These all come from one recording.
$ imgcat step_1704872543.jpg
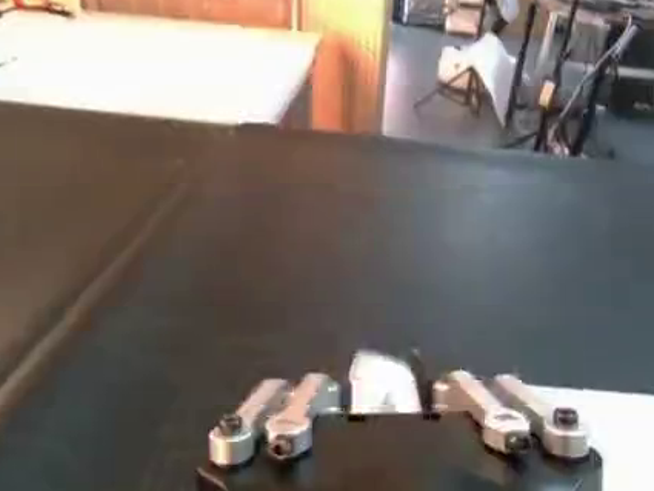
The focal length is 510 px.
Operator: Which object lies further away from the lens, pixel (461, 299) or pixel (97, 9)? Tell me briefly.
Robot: The more distant is pixel (97, 9).
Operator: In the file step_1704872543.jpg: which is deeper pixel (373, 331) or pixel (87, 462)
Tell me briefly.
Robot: Pixel (373, 331) is the more distant one.
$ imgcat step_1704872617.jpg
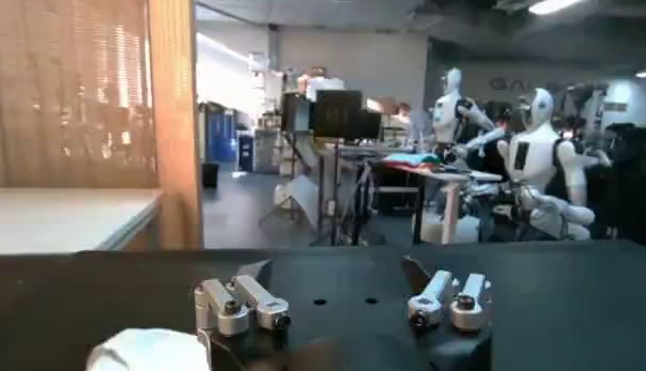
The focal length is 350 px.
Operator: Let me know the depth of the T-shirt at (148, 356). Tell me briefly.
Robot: Depth: 13.2 inches.
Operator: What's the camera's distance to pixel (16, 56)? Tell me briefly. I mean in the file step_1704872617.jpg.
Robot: Roughly 47.8 inches.
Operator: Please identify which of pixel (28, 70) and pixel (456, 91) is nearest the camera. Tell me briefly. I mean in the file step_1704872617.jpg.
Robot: Closer: pixel (28, 70)
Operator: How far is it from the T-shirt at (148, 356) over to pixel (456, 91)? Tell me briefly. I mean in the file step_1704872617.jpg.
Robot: Roughly 126.4 inches in a straight line.
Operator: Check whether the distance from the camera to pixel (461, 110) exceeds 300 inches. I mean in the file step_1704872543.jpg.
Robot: nope
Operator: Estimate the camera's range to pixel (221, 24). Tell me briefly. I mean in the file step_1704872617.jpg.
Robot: The camera is 199.8 inches from pixel (221, 24).
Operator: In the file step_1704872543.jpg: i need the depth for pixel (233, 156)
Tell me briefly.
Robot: The depth is 19.6 inches.
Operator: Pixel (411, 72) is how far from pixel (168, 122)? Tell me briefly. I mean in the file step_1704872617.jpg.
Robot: I get 195.7 inches.
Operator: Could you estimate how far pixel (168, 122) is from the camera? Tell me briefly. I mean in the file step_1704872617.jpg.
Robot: That's 47.3 inches.
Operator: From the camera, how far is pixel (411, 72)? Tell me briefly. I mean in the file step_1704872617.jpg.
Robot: Roughly 217.2 inches.
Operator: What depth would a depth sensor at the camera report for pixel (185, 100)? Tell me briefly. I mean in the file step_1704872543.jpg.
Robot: I'd estimate 25.3 inches.
